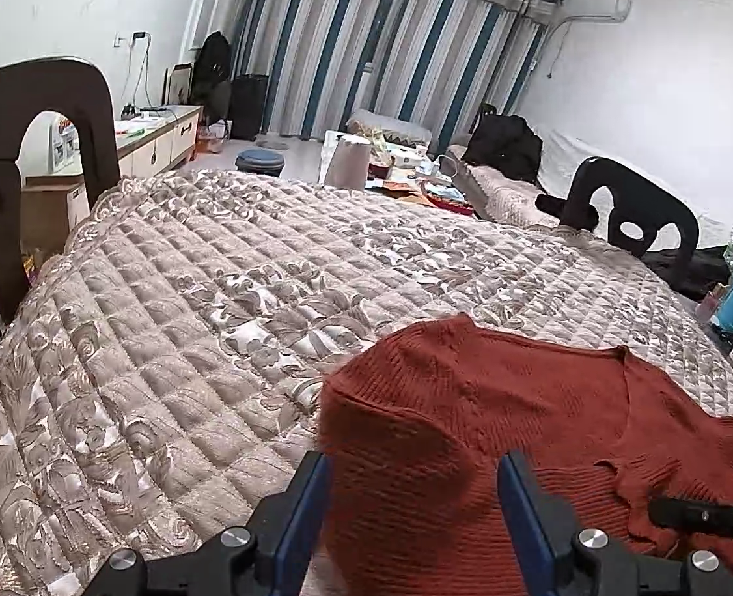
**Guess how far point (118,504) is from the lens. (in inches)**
Approximately 5.5 inches

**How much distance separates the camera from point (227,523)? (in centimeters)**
Approximately 15.0 centimeters

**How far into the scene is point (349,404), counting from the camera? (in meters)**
Approximately 0.158 meters

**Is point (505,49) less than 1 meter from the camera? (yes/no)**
No

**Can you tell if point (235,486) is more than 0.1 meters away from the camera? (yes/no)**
Yes

